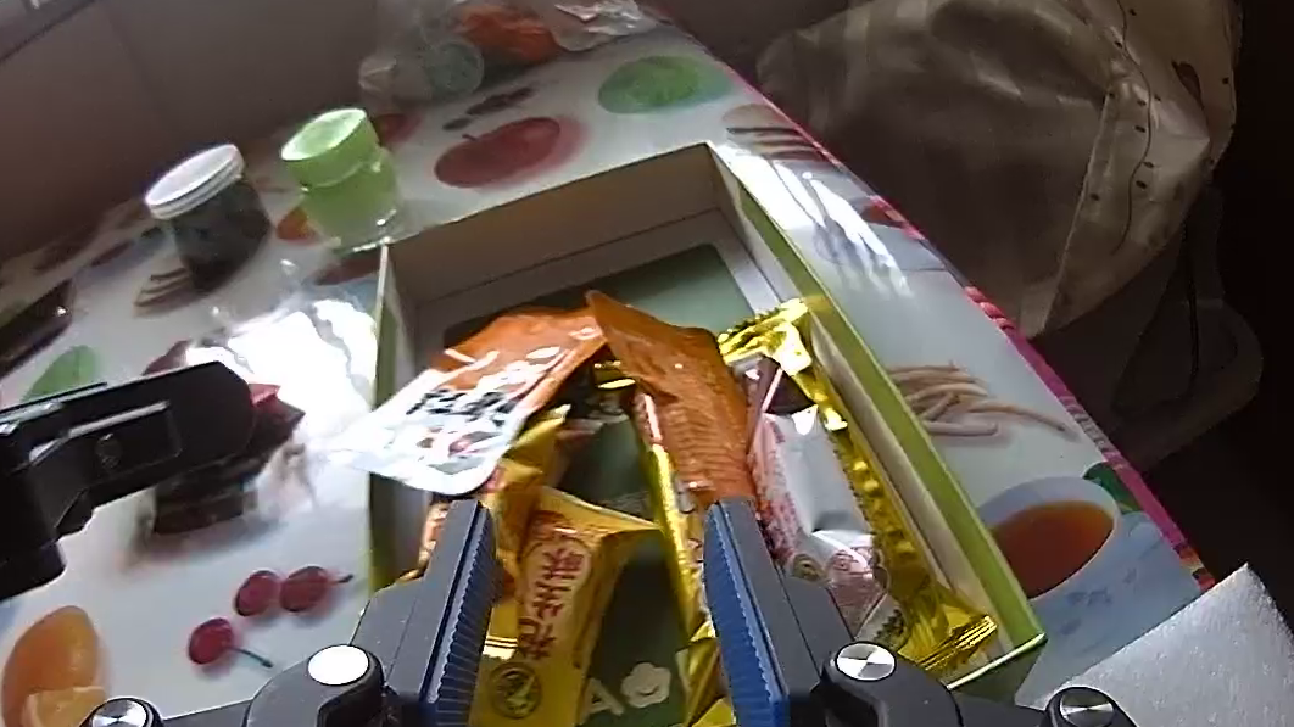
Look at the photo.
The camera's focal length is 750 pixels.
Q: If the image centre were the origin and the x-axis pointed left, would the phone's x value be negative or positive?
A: Positive
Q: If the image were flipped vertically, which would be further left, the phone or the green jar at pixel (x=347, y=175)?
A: The phone
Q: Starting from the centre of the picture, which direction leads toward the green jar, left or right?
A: Left
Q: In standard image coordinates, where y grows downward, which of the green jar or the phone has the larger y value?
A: The phone
